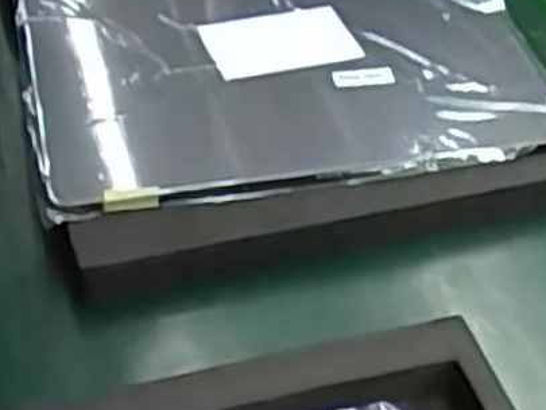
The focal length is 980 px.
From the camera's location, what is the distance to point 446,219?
1.532ft

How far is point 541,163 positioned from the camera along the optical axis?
47.6 cm

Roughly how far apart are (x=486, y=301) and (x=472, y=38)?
148mm

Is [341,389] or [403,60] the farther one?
[403,60]

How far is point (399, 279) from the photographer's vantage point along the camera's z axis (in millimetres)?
466

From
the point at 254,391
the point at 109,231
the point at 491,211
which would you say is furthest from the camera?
the point at 491,211

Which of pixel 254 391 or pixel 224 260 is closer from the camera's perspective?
pixel 254 391

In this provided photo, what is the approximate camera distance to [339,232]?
17.64 inches

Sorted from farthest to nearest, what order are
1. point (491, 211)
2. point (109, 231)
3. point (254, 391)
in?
point (491, 211)
point (109, 231)
point (254, 391)

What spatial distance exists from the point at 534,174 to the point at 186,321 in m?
0.180

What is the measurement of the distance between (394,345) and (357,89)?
161 millimetres

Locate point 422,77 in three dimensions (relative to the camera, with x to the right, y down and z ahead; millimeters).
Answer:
(76, -65, 505)

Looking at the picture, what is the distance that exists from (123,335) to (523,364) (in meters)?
0.175

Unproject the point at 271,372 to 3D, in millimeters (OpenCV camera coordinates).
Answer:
(-1, 64, 374)

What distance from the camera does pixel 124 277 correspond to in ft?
1.382

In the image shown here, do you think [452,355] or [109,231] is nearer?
[452,355]

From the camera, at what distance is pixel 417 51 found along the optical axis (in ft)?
1.667

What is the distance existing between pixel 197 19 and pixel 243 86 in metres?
0.048

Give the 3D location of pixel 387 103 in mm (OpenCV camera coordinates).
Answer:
(59, -52, 507)

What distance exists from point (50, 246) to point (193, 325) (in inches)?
2.88

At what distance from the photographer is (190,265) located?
0.429 meters

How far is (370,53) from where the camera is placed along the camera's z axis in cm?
51.3

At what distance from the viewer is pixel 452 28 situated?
535mm
